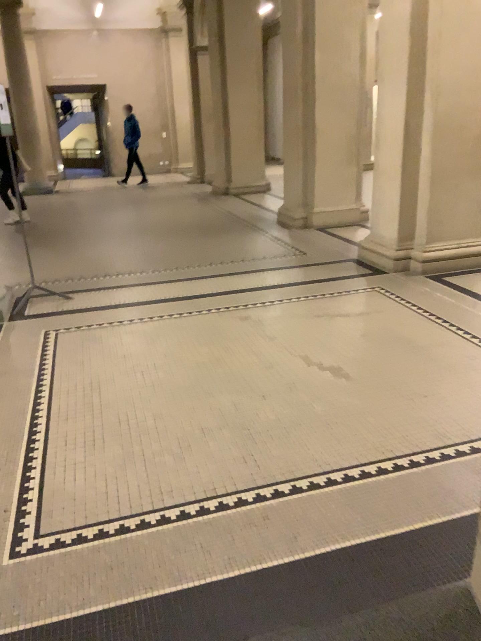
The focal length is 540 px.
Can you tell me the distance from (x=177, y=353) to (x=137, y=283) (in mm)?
1606

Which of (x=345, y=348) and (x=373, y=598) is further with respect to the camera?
(x=345, y=348)

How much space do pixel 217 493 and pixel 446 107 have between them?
4.09 meters

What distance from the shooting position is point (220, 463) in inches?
95.1

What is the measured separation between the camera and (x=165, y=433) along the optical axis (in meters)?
2.66

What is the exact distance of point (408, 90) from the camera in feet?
15.8

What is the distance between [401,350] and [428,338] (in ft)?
1.00

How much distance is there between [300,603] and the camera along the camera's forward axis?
1.70 m

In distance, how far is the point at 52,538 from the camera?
201 cm

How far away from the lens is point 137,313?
14.4 feet

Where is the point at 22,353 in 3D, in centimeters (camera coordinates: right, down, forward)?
(-149, 27, 369)

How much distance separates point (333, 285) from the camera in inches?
192

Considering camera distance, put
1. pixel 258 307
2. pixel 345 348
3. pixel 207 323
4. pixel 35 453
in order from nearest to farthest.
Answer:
pixel 35 453, pixel 345 348, pixel 207 323, pixel 258 307

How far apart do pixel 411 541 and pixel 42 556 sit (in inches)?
52.4

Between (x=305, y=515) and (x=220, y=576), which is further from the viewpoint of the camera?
(x=305, y=515)

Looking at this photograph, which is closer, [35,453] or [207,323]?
[35,453]

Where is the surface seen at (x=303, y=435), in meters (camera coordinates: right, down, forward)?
(0.31, 0.59, 2.61)

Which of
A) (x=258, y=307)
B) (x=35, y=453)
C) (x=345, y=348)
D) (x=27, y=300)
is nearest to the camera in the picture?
(x=35, y=453)

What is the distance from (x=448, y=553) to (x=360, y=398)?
1.13m

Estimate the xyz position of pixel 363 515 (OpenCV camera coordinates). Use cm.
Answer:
(48, 78, 207)

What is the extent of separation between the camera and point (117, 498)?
2213mm

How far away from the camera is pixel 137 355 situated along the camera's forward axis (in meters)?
3.57

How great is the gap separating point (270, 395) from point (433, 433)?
2.86 feet
